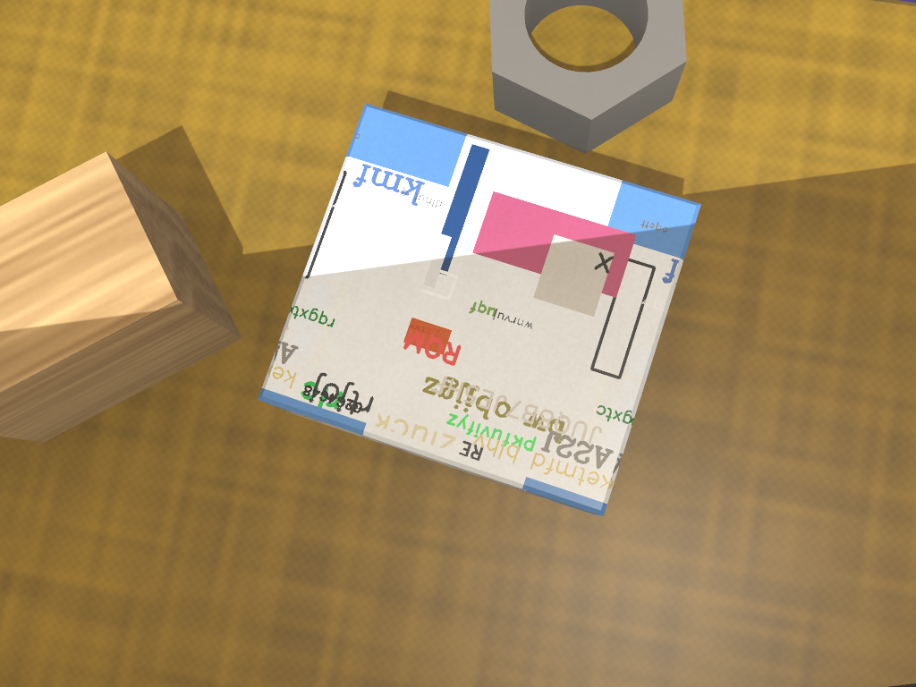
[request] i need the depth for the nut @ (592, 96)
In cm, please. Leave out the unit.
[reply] 20.3
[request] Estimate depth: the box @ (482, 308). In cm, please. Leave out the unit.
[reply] 18.8
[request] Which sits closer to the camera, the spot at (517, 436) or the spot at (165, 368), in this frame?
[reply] spot at (517, 436)
